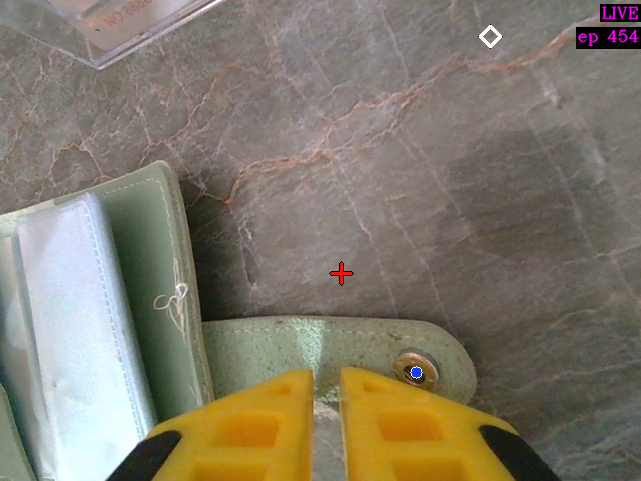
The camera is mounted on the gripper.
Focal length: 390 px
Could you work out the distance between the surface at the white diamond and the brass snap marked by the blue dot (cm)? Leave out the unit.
6.9
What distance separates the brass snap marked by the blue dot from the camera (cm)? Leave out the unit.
8.3
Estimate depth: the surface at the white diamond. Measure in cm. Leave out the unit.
7.4
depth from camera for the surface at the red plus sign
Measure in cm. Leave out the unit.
9.1
